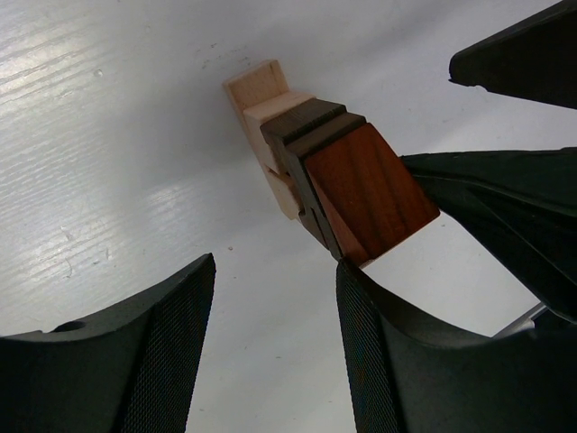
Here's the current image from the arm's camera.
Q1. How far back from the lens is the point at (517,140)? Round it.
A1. I'd estimate 0.29 m.

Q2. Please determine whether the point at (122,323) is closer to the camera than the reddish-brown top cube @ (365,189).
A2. Yes.

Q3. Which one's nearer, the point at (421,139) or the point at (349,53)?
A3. Closer: the point at (349,53)

